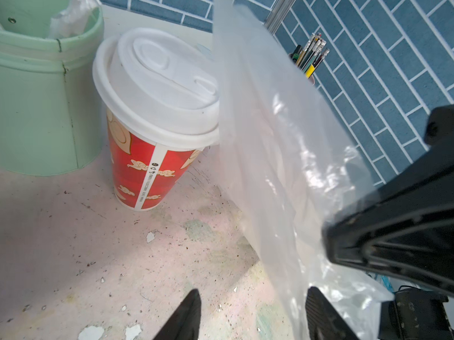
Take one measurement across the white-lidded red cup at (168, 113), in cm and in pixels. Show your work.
Actual size ≈ 7.9 cm
Edge pixels: (107, 125), (218, 104)
Size in the image = √((218 − 107)² + (125 − 104)²) = 113 px
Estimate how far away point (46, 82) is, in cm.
13.1
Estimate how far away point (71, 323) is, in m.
0.177
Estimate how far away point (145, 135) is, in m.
0.121
